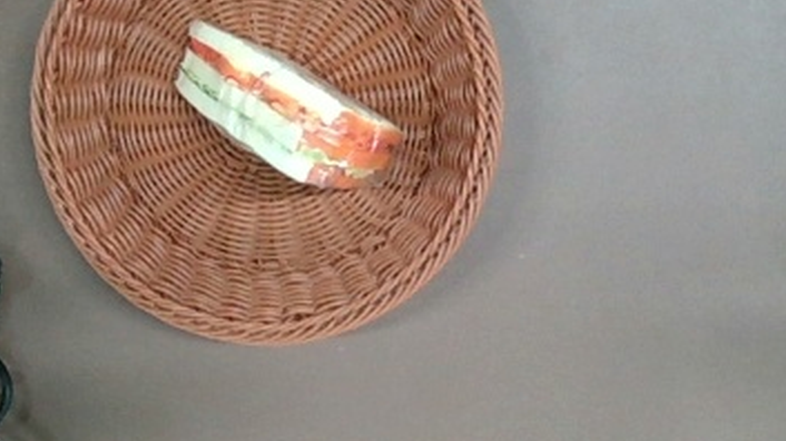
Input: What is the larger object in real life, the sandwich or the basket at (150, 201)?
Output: the basket
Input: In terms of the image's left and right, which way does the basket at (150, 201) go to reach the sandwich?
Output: right
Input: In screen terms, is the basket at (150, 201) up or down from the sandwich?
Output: down
